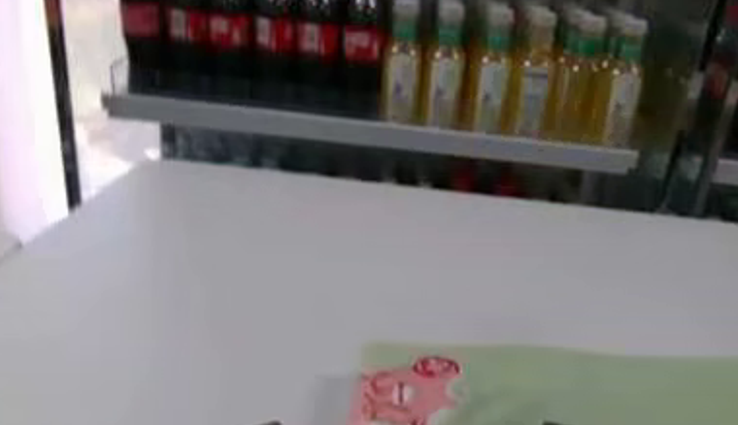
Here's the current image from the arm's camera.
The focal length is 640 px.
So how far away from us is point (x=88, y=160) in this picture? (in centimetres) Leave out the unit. 176.7
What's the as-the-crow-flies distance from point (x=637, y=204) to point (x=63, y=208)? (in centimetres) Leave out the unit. 160.3
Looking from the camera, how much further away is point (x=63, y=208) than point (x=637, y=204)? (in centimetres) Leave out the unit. 85.5
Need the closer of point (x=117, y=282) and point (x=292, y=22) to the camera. point (x=117, y=282)
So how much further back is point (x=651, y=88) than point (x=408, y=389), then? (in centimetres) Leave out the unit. 76.5
